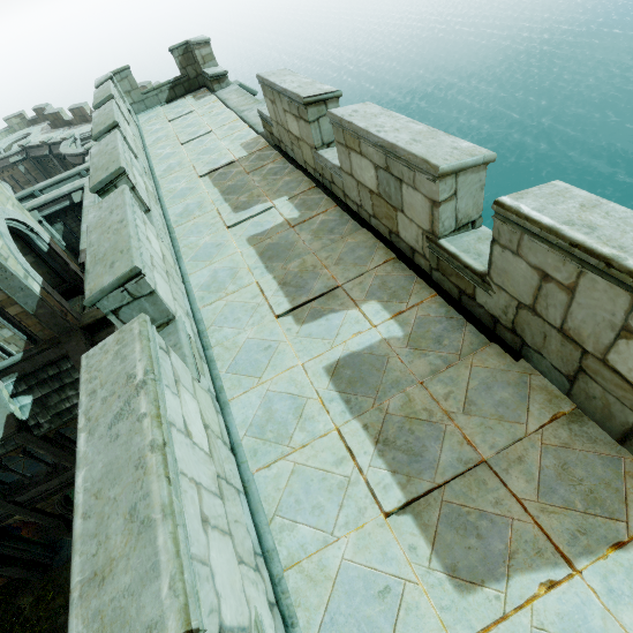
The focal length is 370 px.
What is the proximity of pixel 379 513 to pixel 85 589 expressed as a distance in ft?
6.50

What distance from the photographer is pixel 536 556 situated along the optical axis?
2449 mm

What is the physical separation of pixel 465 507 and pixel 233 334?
3.11 m

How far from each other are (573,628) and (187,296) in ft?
16.8

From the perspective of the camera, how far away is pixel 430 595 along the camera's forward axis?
2.44 metres

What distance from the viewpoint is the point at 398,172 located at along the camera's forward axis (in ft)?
13.2

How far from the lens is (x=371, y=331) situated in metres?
4.11

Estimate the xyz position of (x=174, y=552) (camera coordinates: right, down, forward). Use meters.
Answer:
(-0.67, 1.11, 1.67)

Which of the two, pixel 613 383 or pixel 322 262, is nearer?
pixel 613 383

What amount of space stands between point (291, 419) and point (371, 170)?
309 cm

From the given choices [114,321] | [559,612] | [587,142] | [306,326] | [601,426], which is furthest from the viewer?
[587,142]

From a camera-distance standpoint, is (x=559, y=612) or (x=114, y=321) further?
(x=114, y=321)

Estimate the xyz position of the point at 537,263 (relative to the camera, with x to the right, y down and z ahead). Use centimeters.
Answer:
(160, -38, 272)

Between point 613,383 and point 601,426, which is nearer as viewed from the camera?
point 613,383

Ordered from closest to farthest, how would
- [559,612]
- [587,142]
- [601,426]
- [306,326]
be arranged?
[559,612], [601,426], [306,326], [587,142]

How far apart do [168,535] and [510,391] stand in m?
2.88

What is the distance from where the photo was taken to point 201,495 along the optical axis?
223 cm

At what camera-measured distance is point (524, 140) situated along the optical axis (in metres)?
55.6

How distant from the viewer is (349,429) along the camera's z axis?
3354 millimetres

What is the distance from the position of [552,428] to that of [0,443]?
54.8 ft

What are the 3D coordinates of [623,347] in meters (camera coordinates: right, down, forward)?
(1.96, 0.20, 2.38)

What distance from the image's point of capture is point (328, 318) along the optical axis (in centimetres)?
442

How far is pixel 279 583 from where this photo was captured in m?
2.63
